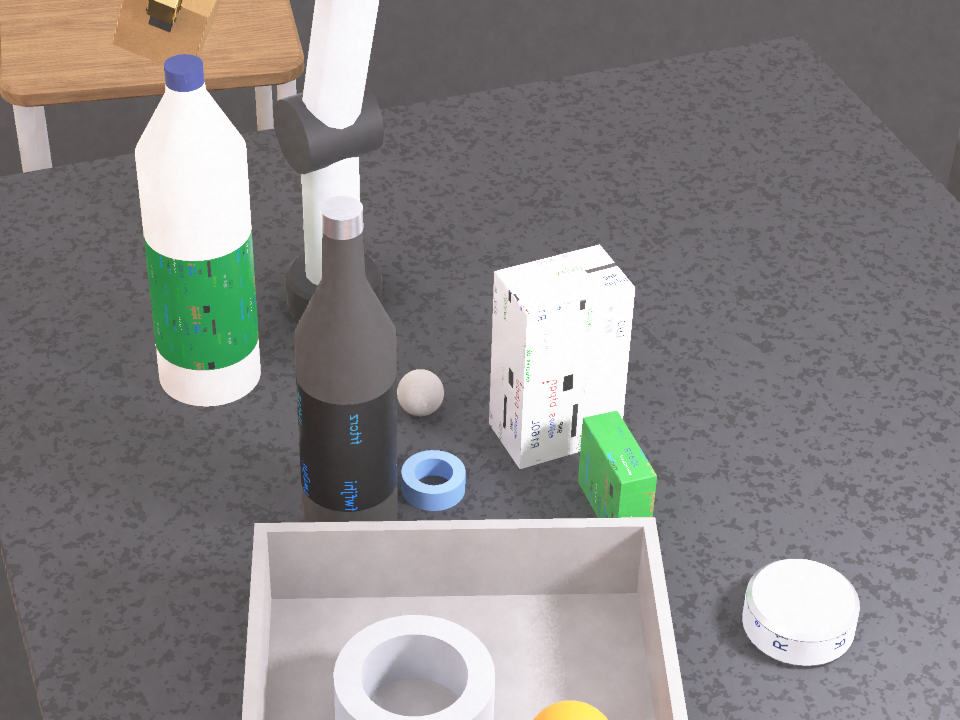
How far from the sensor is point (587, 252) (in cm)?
156.3

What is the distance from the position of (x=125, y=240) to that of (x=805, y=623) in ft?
2.53

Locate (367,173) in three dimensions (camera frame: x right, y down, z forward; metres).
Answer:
(-0.112, -0.186, 1.932)

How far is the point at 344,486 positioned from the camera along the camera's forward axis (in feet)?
4.87

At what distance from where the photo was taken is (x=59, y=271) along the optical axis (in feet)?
5.89

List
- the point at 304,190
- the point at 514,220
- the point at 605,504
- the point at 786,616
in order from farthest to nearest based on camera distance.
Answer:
the point at 514,220 > the point at 304,190 > the point at 605,504 > the point at 786,616

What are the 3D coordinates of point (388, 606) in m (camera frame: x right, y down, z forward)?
(-0.070, 0.188, 1.477)

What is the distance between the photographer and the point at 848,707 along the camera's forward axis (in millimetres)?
1414

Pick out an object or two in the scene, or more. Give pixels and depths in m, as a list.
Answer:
- box (557, 351): 1.537 m

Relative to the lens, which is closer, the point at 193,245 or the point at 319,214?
the point at 193,245

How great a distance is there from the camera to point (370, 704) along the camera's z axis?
4.398 feet

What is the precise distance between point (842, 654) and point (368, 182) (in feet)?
2.38

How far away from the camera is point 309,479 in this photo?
59.02 inches

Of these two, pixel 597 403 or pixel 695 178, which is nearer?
pixel 597 403

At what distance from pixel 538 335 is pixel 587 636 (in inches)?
9.36

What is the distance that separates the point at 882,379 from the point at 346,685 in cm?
60.6

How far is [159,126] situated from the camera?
1506mm

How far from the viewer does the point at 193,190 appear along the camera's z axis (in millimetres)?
1513
